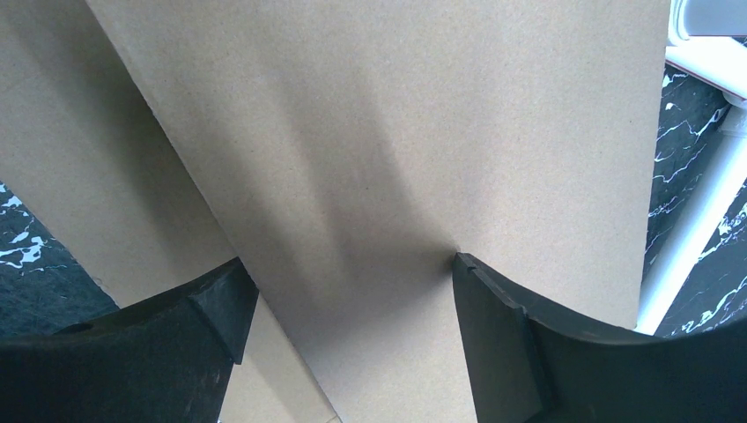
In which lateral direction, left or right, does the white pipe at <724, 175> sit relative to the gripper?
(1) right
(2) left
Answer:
1
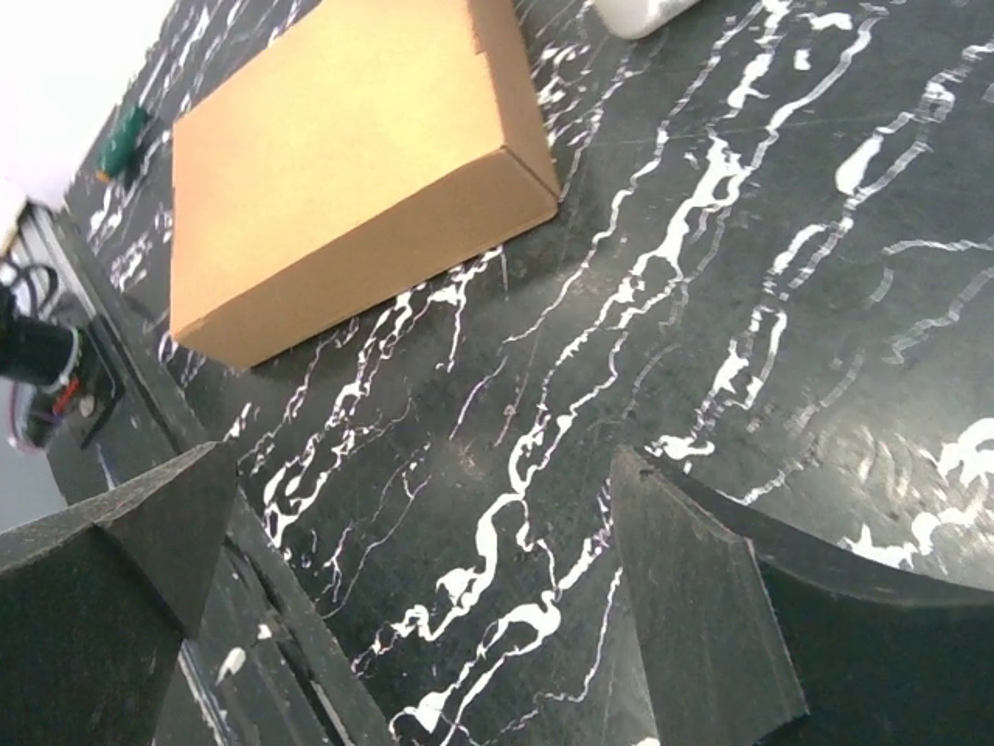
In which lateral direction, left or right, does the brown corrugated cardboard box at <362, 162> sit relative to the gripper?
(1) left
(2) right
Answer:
1
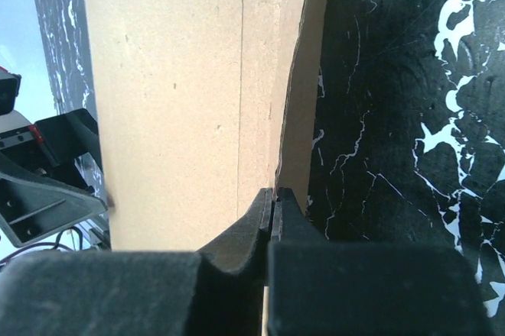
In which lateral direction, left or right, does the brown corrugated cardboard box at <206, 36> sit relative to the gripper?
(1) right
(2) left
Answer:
2
